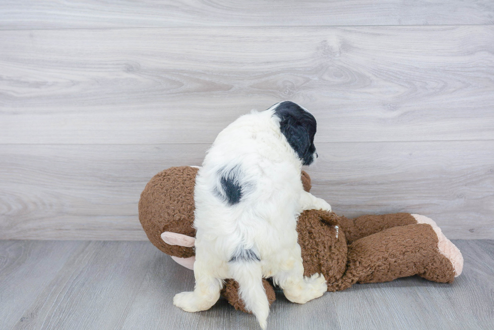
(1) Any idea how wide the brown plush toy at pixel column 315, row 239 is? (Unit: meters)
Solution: 0.202
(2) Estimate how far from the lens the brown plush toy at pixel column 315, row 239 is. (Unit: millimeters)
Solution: 816
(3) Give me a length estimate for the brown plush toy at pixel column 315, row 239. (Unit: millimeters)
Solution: 500
